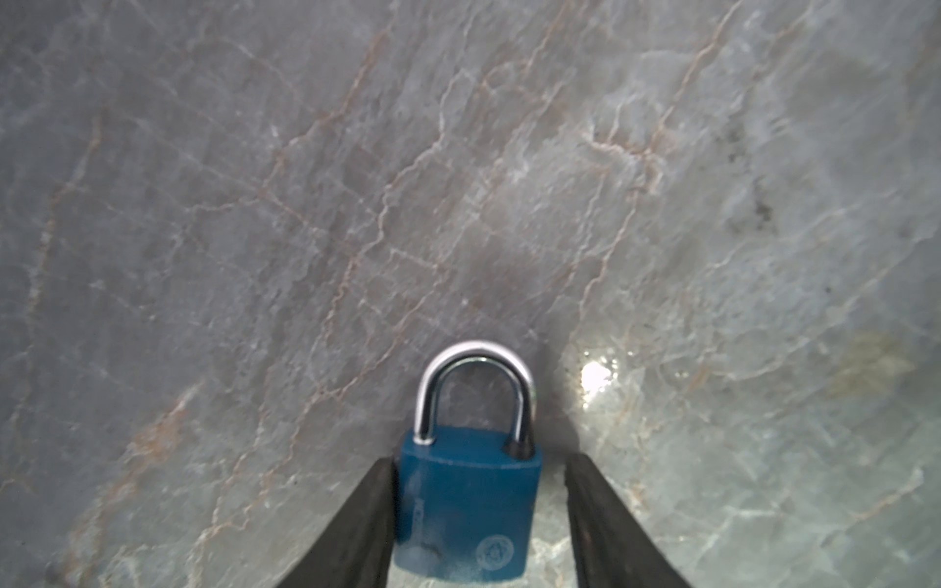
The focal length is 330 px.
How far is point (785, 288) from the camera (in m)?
0.086
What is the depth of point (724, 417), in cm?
9.4
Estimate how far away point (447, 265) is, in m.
0.088
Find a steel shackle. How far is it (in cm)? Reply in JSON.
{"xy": [468, 352], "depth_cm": 8.8}
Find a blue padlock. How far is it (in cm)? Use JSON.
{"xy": [468, 472], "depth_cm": 8.3}
